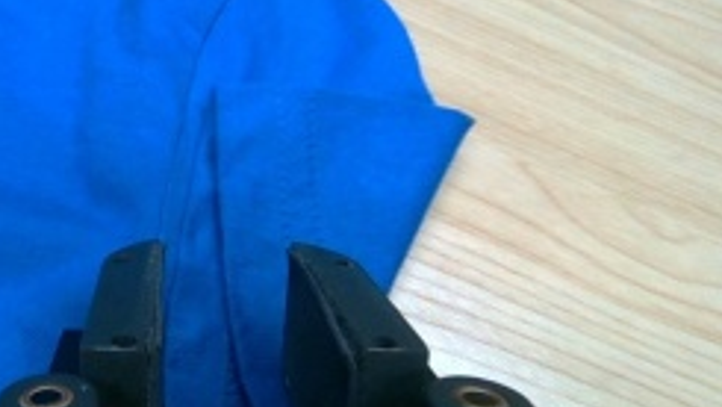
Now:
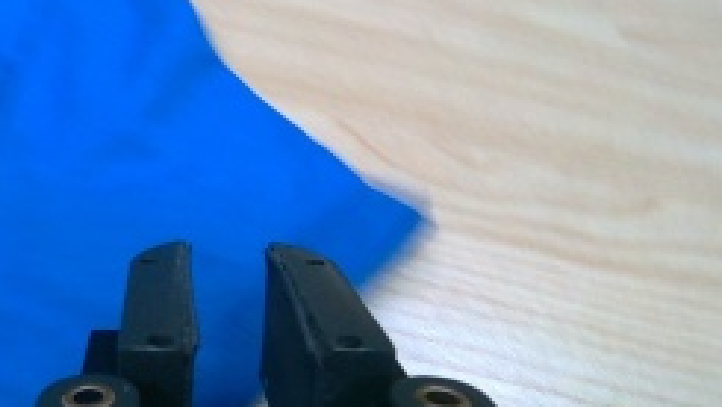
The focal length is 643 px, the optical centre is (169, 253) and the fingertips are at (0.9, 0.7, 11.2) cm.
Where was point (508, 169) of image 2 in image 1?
[701, 247]
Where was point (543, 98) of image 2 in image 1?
out of view
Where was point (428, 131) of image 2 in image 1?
[615, 185]
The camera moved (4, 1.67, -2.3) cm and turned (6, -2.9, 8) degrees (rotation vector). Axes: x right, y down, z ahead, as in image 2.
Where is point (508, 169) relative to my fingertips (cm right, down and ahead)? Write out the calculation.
In image 1: (701, 247)
Lens distortion: small
With the camera's turn undone = (701, 247) rotated by (-6, 2.9, -8) degrees = (756, 236)
Parallax in x = 756 − 508 = 248 px
Pixels from centre = 756 − 169 = 587 px
Depth = (focal length × move right − pixels from centre × move ahead) ÷ parallax = (643 × 4 − 587 × (-2.3)) ÷ 248 = (2572 − (-1350.1)) ÷ 248 = 3922.1 ÷ 248 = 15.8 cm
Right of the camera = (x − centre x) × depth ÷ focal length = (508 − 169) × 15.8 ÷ 643 = 8.3 cm
Down from the camera = (y − centre y) × depth ÷ focal length = (169 − 253) × 15.8 ÷ 643 = -2.1 cm
Offset = (right, down, depth) − fingertips = (8.3, -2.1, 15.8) − (0.9, 0.7, 11.2) = (7.4, -2.8, 4.6) cm
Would closing now pinch that exact spot? no
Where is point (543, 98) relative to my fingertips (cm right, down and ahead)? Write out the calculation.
In image 1: out of view, so can't triangulate
Estimated depth ≈ 17.1 cm
Right of the camera = (x − centre x) × depth ÷ focal length = (543 − 169) × 17.1 ÷ 643 = 9.9 cm
Down from the camera = (y − centre y) × depth ÷ focal length = (98 − 253) × 17.1 ÷ 643 = -4.1 cm
Offset = (right, down, depth) − fingertips = (9.9, -4.1, 17.1) − (0.9, 0.7, 11.2) = (9.0, -4.8, 5.9) cm
Would closing now pinch that exact spot? no
